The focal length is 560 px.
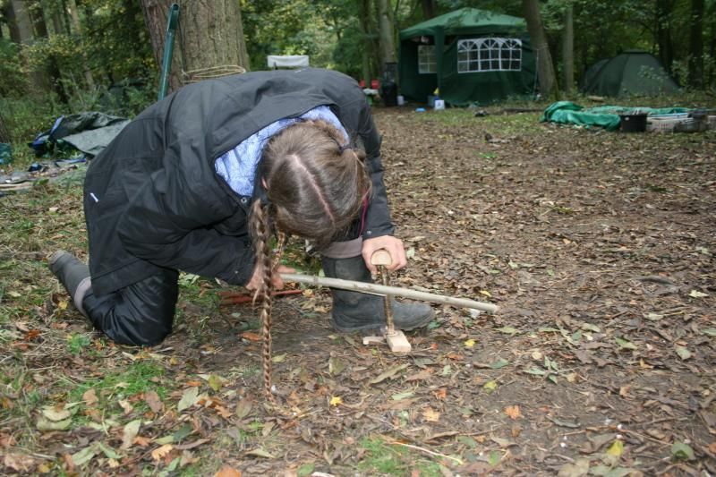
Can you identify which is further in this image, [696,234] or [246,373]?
[696,234]

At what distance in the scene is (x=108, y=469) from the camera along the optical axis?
1935 millimetres

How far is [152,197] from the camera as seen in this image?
2.12 meters

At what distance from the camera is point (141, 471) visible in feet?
6.35

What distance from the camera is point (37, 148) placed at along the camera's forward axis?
23.4 ft

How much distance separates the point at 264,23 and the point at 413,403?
1346 cm

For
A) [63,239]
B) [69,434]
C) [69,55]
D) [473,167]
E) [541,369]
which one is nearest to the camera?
[69,434]

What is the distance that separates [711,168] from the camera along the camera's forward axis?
545cm

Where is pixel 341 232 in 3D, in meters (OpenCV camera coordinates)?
(-0.07, -0.03, 2.48)

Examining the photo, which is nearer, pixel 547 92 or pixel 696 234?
pixel 696 234

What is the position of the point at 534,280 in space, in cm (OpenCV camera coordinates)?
(103, 24, 328)

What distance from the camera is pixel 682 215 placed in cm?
416

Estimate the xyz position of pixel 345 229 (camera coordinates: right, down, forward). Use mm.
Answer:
(-53, -39, 2459)

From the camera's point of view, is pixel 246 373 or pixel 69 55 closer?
pixel 246 373

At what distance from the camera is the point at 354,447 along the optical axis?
204 cm

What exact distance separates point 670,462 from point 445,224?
106 inches

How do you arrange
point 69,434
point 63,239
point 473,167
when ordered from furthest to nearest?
point 473,167 → point 63,239 → point 69,434

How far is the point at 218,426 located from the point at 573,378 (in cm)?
145

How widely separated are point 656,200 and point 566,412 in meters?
3.05

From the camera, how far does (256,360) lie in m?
2.61

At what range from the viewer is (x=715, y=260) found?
3277 millimetres

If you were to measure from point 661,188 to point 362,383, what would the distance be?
3741 millimetres

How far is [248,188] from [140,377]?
102 cm
